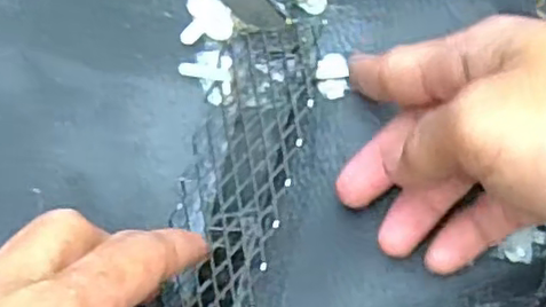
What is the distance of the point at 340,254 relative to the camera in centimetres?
30.0

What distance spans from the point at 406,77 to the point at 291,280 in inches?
3.87

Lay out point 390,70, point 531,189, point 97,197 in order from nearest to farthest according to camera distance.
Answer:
1. point 531,189
2. point 390,70
3. point 97,197

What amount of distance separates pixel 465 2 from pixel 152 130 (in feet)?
0.47

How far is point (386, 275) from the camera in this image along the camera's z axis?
0.29 meters

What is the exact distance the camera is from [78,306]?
201 mm

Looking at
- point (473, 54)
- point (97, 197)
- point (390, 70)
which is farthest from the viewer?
point (97, 197)

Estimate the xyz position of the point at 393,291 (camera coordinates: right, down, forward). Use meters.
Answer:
(0.048, 0.055, 0.289)

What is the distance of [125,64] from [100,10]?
2.3 centimetres

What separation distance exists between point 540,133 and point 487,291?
11.9 cm

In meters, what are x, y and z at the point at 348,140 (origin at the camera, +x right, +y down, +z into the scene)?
(0.033, -0.006, 0.315)

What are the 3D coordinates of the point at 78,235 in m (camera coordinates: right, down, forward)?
(-0.063, 0.027, 0.244)

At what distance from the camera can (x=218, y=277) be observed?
285mm

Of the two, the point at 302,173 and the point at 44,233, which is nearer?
the point at 44,233

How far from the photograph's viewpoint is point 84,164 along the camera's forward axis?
0.981 feet

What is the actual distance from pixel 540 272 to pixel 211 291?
0.430 ft

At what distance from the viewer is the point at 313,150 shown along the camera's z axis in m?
0.32

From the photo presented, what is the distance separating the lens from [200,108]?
0.985 ft

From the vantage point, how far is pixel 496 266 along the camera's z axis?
0.28 metres

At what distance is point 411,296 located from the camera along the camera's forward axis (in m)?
0.29

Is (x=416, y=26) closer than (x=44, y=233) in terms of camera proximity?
No

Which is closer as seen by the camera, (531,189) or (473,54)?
(531,189)

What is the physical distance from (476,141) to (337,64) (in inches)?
5.09
